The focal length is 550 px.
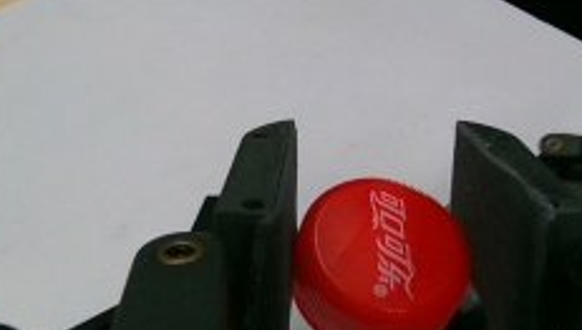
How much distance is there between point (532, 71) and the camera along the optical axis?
435 millimetres

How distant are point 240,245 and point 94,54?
1.161 ft

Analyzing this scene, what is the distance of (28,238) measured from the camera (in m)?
0.306

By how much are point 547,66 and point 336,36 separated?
180 mm

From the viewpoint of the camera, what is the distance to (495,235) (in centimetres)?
8.9

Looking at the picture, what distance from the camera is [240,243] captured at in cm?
8.1

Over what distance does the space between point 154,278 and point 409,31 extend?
0.418m

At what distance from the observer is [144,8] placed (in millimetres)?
433

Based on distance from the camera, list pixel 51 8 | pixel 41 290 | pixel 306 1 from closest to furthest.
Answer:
1. pixel 41 290
2. pixel 51 8
3. pixel 306 1

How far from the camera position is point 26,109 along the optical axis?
36.1 cm

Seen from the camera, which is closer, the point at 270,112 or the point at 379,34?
the point at 270,112

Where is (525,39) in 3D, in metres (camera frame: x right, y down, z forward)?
(0.205, -0.110, 0.461)

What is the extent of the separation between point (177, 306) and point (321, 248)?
31 mm

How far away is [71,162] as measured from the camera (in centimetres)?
33.9

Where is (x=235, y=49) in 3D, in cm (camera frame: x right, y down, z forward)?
(-4.1, -8.7, 41.6)

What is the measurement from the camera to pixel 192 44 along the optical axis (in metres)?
0.414

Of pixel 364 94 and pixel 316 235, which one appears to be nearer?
pixel 316 235

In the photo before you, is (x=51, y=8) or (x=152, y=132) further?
(x=51, y=8)

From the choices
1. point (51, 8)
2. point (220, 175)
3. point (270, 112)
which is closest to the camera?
point (220, 175)

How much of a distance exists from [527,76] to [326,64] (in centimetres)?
16.6

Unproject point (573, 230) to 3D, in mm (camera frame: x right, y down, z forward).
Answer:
(41, 9, 75)

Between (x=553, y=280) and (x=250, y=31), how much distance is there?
1.243ft

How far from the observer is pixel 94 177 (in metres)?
0.334
